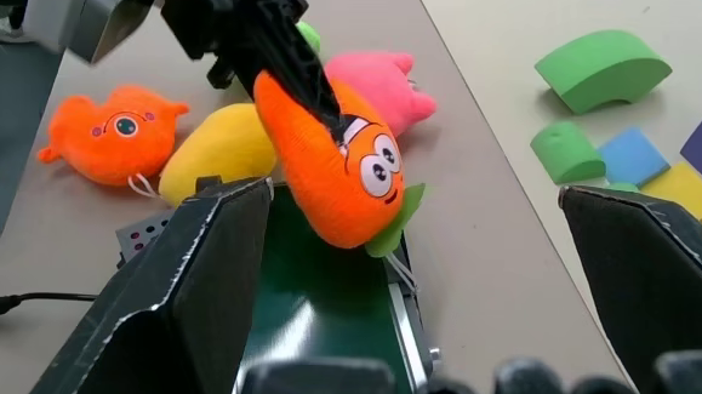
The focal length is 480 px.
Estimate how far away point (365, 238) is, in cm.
23.4
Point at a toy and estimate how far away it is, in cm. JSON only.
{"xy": [376, 74], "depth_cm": 41.0}
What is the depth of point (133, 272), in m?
0.062
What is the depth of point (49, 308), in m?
0.301
